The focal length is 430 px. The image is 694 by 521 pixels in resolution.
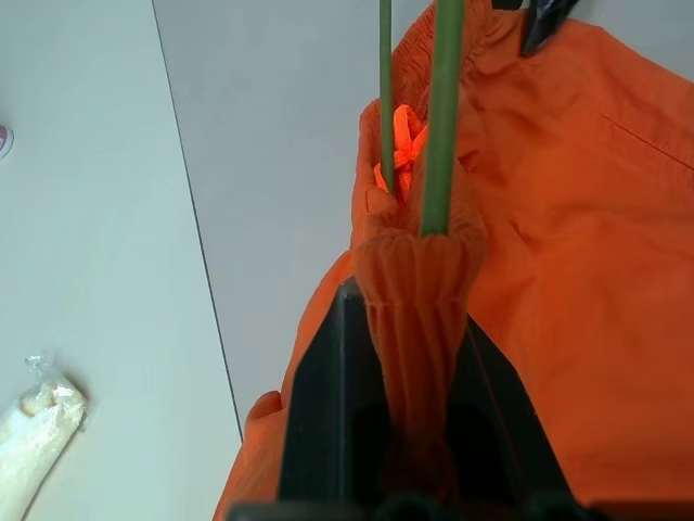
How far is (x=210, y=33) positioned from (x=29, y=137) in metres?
0.239

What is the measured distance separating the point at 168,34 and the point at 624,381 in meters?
0.443

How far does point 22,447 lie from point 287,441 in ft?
1.291

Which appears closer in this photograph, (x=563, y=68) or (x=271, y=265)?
(x=563, y=68)

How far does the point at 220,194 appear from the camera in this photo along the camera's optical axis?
0.337m

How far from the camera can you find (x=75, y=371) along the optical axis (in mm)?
361

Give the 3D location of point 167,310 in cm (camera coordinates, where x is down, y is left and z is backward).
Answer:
(4.0, 13.9, -33.6)

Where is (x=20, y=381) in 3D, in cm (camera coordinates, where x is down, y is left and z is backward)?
(11.1, 29.4, -38.5)

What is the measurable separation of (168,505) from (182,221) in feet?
0.696

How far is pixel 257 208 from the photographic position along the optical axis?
12.66 inches

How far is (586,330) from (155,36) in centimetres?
42.9

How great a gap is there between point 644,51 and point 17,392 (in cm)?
54.4

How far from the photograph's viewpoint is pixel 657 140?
0.659 ft

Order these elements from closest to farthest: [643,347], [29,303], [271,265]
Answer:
[643,347] < [271,265] < [29,303]

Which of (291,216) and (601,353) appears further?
(291,216)

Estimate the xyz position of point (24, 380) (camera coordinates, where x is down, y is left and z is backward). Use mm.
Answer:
(109, 289, -383)

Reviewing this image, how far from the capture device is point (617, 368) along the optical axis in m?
0.190

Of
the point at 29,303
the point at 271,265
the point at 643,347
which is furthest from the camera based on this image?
the point at 29,303

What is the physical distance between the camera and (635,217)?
0.200 meters

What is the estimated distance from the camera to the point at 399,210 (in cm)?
7.9

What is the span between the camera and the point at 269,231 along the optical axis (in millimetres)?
313

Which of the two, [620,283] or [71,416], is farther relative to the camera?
[71,416]

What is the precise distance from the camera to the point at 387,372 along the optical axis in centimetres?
6.0
